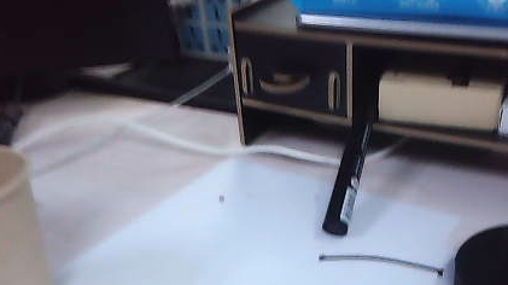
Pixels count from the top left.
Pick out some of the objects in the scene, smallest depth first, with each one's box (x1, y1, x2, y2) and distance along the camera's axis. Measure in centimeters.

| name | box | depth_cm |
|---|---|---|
| black marker | [322, 118, 372, 235] | 37.1 |
| beige box | [379, 71, 504, 132] | 41.8 |

